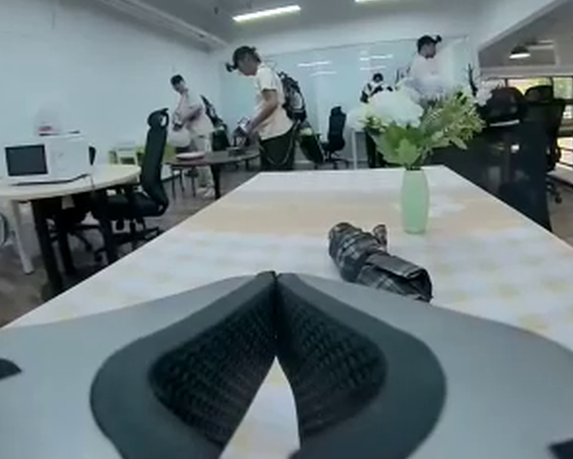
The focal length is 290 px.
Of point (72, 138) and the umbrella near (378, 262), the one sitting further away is point (72, 138).
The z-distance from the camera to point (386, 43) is 5.16 m.
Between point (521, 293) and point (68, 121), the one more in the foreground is point (521, 293).
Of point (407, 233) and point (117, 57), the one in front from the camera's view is point (407, 233).
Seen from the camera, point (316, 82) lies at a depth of 5.89 m.
